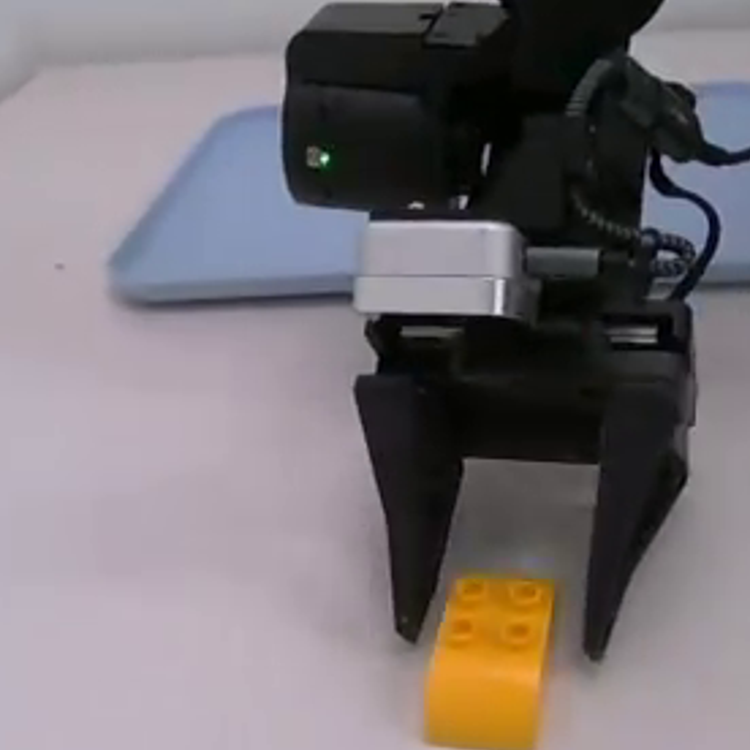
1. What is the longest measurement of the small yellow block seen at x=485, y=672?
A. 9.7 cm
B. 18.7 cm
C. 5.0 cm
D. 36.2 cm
C
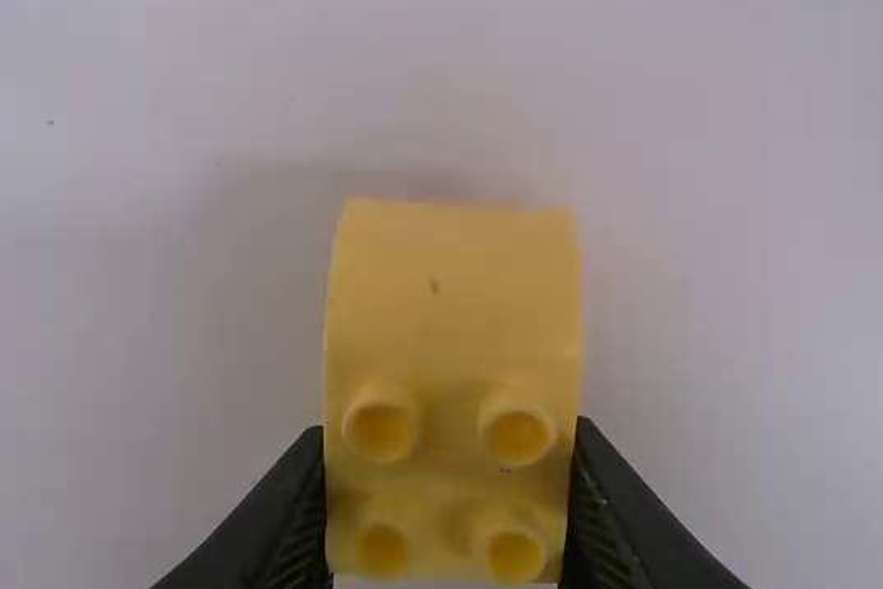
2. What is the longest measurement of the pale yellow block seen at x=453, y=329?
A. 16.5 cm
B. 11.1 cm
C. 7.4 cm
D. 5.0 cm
D
